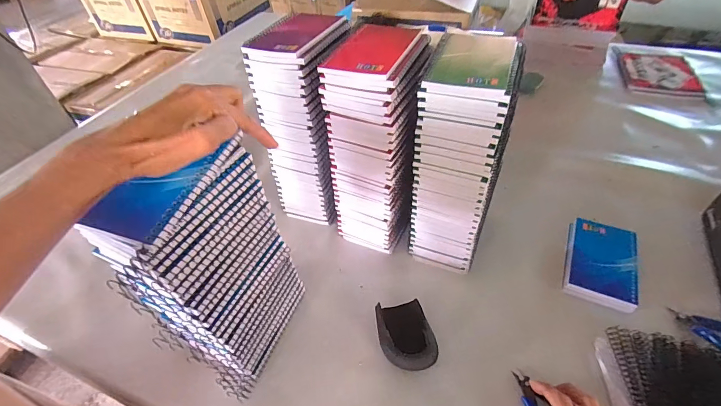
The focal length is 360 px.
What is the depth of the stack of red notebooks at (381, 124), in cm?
50.5
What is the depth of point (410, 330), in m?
0.444
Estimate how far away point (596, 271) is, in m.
0.506
